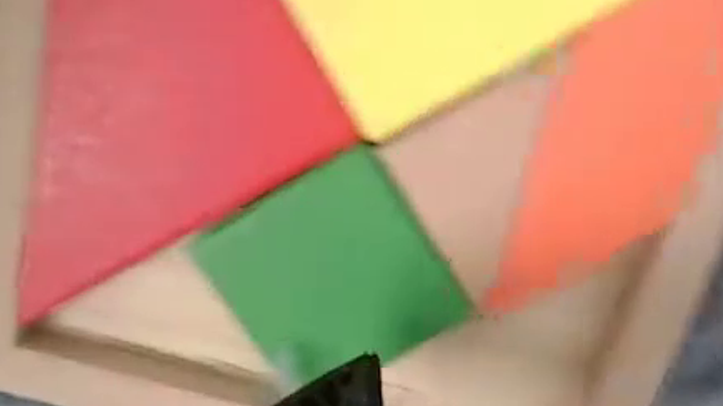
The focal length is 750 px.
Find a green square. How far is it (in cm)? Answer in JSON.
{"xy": [329, 270], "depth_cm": 13.5}
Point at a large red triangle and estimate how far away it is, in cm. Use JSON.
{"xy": [187, 99], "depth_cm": 12.7}
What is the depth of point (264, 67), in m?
0.125
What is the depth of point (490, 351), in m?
0.146
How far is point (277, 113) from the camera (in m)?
0.127
